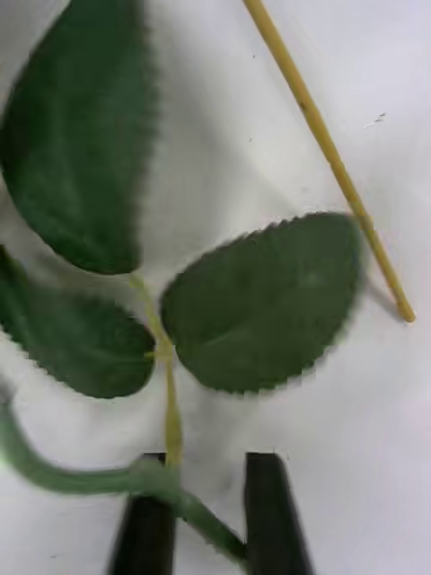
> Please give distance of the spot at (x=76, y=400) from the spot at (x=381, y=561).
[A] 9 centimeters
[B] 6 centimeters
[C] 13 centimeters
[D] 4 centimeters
C
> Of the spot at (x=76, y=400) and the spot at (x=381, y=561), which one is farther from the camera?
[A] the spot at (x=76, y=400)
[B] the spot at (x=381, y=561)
B
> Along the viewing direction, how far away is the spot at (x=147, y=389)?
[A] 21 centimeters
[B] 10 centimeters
B
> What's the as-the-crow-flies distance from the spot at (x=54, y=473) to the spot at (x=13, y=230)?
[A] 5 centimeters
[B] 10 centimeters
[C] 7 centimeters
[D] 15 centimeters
C
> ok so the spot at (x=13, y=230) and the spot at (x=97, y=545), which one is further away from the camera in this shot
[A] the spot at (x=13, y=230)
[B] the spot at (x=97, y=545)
B
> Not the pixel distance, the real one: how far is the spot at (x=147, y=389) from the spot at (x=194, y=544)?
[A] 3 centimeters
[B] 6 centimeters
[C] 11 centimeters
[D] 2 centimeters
B
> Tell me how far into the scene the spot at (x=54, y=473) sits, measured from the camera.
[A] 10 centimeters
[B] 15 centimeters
A
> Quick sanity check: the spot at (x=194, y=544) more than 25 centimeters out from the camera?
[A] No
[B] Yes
A
